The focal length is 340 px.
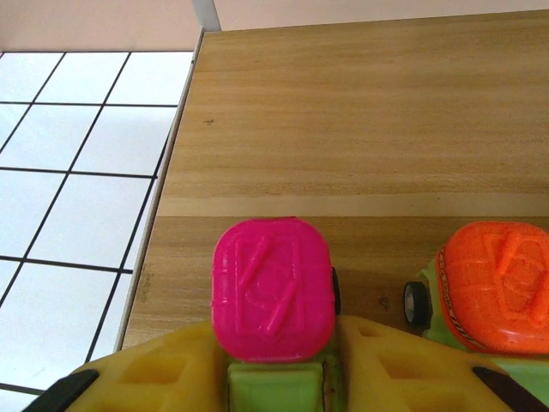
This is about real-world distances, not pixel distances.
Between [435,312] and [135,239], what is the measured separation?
282 mm

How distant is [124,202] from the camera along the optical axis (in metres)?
0.333

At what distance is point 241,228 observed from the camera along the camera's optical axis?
2.81 inches

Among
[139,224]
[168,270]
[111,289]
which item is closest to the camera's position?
[168,270]

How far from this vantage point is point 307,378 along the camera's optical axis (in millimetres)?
68

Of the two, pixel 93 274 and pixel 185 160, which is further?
pixel 93 274

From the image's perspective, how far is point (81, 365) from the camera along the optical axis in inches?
10.30

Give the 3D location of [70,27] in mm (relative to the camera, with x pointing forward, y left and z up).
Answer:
(435, 264, 236)

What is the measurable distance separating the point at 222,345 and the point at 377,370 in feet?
0.097

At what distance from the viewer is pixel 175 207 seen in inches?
5.19

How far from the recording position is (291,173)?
134 millimetres

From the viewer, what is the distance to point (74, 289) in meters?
0.293

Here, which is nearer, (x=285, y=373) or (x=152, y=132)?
(x=285, y=373)

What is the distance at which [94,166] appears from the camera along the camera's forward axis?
1.183 feet

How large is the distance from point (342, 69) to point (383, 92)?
2.4 cm

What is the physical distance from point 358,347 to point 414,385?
0.050 feet

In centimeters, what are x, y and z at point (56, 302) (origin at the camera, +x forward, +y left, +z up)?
(28.9, 18.8, -8.0)
